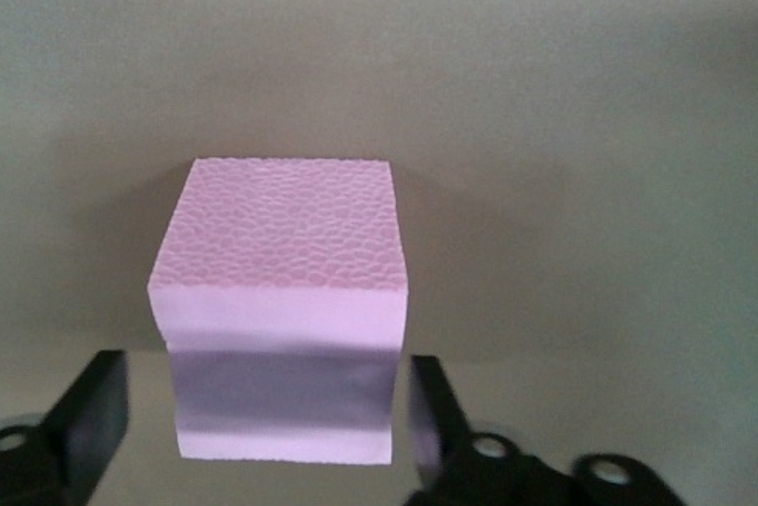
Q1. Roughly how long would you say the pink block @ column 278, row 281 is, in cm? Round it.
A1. 8 cm

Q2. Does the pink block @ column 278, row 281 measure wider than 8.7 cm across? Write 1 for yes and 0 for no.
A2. 0

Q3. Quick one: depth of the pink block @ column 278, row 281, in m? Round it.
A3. 0.13 m

